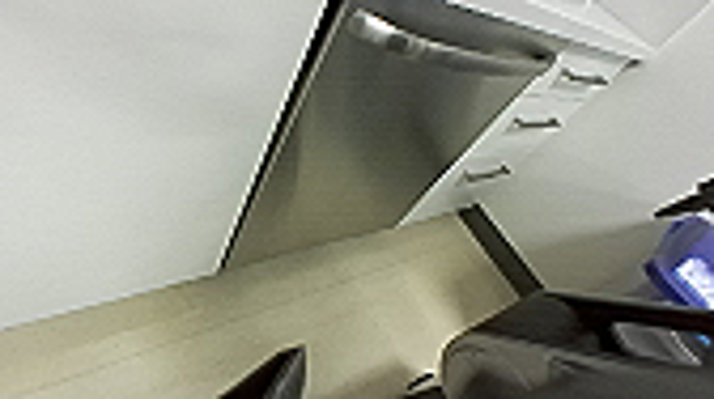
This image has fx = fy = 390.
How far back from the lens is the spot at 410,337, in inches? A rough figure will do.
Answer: 46 in
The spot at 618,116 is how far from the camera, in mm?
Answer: 1192 mm
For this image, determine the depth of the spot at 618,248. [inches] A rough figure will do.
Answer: 50 in
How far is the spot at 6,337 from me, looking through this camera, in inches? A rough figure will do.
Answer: 30 in
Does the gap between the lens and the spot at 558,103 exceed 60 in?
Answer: no
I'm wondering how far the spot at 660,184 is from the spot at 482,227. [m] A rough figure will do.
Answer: 0.62 m
